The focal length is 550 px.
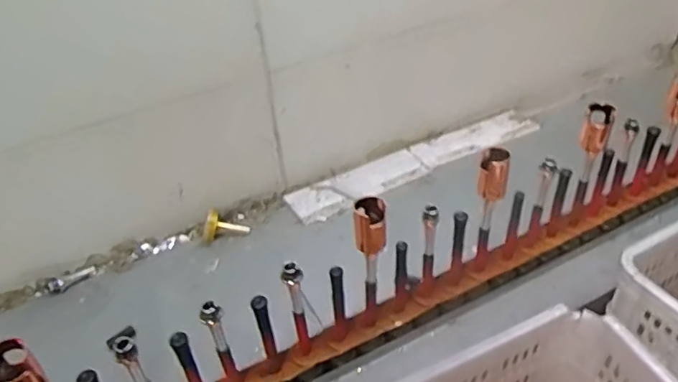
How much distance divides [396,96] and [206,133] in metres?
0.40

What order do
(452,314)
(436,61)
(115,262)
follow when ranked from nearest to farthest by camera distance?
(452,314) → (115,262) → (436,61)

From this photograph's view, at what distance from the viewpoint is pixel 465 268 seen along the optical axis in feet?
2.97

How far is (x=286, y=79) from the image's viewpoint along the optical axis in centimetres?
101.6

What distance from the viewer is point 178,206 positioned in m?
1.06

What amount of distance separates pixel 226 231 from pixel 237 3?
41.4 centimetres

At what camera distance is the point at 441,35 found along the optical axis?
1.16 metres

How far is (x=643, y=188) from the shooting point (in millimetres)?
1055

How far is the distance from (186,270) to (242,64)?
0.38m

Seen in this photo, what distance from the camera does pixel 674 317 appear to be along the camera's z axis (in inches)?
29.06

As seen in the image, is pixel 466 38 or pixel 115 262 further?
pixel 466 38

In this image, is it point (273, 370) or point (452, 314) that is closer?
point (273, 370)

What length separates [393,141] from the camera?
4.029 ft

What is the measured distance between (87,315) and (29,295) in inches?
6.94

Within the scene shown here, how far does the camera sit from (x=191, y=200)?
42.03 inches

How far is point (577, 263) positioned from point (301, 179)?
0.55m

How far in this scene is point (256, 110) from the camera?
3.353 ft

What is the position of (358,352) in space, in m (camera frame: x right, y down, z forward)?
(0.030, 0.243, 0.834)

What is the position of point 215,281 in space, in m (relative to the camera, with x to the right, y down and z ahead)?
(-0.216, 0.160, 0.974)

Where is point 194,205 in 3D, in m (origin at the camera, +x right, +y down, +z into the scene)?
(-0.279, 0.029, 1.075)

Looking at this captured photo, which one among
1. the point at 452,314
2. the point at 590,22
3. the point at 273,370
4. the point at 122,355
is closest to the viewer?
the point at 122,355

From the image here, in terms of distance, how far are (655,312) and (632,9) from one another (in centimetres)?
101.9

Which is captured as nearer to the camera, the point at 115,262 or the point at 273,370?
the point at 273,370
